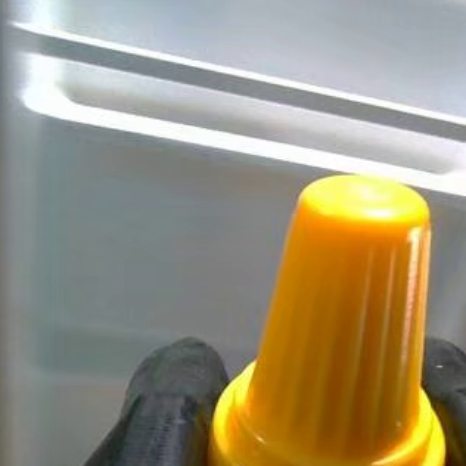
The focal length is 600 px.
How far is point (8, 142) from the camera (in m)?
0.411
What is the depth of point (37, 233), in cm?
43.0
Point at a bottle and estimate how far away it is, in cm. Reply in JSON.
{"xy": [325, 422], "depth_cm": 6.3}
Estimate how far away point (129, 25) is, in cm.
40.6
